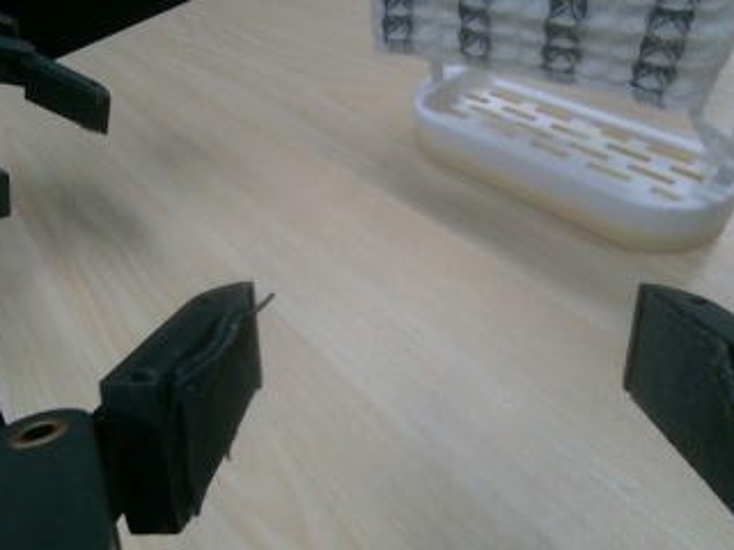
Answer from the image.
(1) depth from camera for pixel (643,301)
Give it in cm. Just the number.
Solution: 9.0
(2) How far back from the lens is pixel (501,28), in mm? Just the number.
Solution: 188
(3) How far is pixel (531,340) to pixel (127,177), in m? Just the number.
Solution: 0.260
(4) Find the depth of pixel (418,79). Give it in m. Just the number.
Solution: 0.329
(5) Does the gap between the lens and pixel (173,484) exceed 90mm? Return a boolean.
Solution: False
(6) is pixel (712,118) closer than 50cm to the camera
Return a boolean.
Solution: True
